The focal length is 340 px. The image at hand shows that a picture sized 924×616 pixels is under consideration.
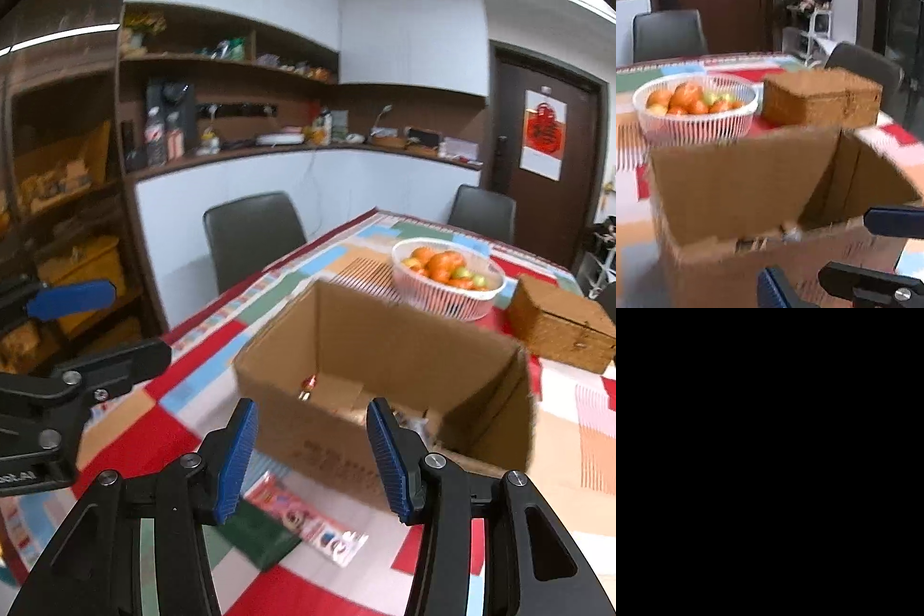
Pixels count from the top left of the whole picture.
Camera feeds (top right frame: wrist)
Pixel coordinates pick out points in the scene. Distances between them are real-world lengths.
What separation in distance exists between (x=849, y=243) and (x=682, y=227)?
0.200 meters

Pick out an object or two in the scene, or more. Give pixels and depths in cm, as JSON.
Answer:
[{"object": "brown wicker box", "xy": [823, 101], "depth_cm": 65.9}, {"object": "open cardboard box", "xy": [723, 283], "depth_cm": 22.6}]

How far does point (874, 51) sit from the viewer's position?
6.681 ft

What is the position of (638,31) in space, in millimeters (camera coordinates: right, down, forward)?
(-639, -656, 1565)

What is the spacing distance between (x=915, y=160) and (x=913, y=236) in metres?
0.531

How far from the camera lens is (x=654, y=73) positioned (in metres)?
1.036

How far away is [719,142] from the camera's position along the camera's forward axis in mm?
334

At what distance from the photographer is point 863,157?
1.213 feet

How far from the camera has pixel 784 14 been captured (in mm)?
2373

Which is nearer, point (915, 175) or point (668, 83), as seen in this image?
point (915, 175)

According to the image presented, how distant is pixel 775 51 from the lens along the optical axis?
252.2 centimetres

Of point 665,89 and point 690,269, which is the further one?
point 665,89

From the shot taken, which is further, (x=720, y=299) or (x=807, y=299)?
(x=807, y=299)

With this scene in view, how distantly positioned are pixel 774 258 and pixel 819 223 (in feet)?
0.756

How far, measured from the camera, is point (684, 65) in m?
1.110

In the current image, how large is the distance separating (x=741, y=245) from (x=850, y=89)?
439 millimetres

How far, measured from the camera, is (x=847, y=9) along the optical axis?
2065mm

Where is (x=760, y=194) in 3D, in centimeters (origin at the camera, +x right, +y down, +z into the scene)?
(-1.1, 4.7, 39.0)
